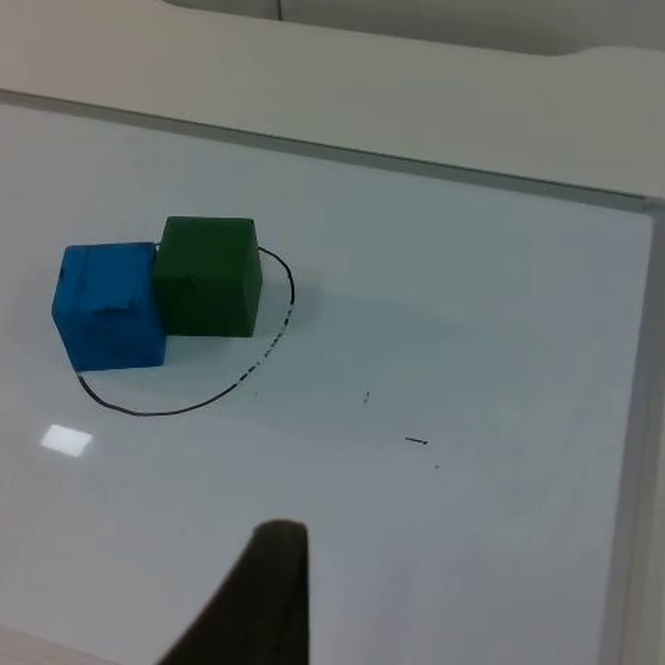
Q: Roughly how far is the black hand-drawn circle at [106, 404] from the green cube at [208, 261] in the actual scene?
A) 31 centimeters B) 10 centimeters C) 5 centimeters D) 17 centimeters
A: B
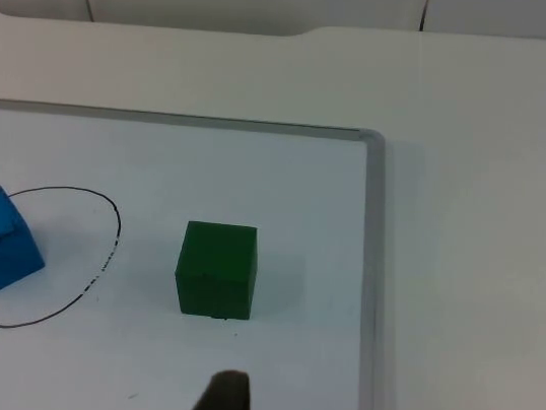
Q: Roughly how far is the black hand-drawn circle at [8, 326] from the green cube at [218, 259] in the actual scene?
A) 32 centimeters B) 8 centimeters C) 16 centimeters
A: C
